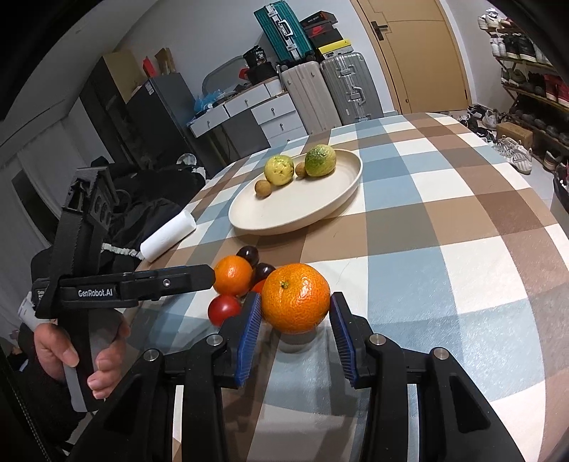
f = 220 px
(1) Tell me how far into the scene the checked desk at x=445, y=220 sits, measured from the camera.
(A) 11.2 centimeters
(B) 16.7 centimeters
Solution: (B)
(2) Tell me how far into the scene the surface at x=196, y=148 sits, measured from the camera.
(A) 188.8 centimeters
(B) 125.3 centimeters
Solution: (A)
(3) Tell me how far into the scene the tangerine at x=296, y=297 sits, measured from the camera.
(A) 10.8 centimeters
(B) 21.1 centimeters
(C) 41.3 centimeters
Solution: (A)
